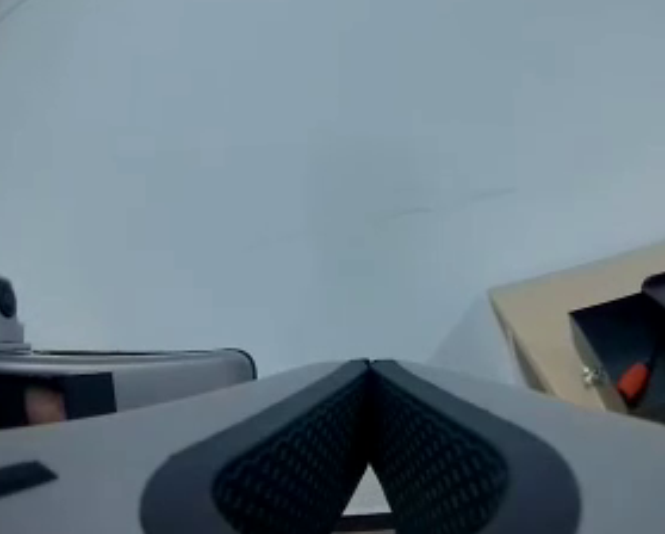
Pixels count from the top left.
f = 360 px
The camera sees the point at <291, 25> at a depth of 76.8 cm.
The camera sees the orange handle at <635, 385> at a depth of 31.1 cm.
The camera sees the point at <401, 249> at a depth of 83.3 cm.
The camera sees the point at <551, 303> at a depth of 61.3 cm.
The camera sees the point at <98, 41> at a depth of 92.4 cm.
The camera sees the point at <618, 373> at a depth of 35.2 cm.
